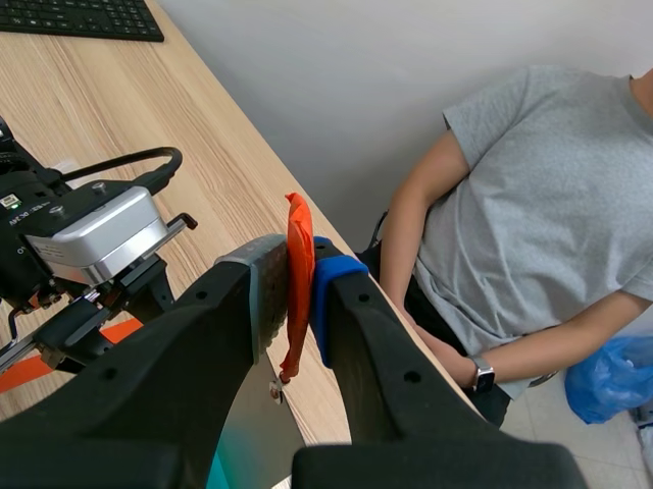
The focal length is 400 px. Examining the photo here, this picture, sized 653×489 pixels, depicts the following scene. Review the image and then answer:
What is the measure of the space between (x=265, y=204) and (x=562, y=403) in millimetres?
1626

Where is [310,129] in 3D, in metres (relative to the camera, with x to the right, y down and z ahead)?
(-0.053, -0.273, 0.968)

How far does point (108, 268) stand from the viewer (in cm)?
17.4

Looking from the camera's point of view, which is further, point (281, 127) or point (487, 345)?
point (281, 127)

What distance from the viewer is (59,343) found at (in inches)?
7.78

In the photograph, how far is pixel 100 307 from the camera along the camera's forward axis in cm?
22.5

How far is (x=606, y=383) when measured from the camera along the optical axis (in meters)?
1.53

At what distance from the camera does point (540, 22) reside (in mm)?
743

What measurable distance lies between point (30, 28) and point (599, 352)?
6.434ft

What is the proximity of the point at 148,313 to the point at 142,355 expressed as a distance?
195 millimetres

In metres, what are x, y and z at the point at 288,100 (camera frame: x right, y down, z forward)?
(-0.101, -0.326, 0.914)

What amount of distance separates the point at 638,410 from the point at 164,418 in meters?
2.22

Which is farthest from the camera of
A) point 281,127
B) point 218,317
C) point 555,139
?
point 281,127

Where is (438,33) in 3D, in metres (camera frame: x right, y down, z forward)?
(0.208, -0.412, 0.778)

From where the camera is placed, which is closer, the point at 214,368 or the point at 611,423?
the point at 214,368

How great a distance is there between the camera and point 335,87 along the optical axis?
2.892 ft

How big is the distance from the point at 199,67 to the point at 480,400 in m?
0.78

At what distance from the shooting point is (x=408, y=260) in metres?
0.77

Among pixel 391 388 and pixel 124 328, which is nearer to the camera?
pixel 391 388

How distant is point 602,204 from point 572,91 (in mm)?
206

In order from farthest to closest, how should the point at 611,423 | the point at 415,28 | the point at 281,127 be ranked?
the point at 611,423, the point at 281,127, the point at 415,28

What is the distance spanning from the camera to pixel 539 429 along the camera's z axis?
58.17 inches

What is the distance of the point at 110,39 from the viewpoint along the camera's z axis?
2.122ft
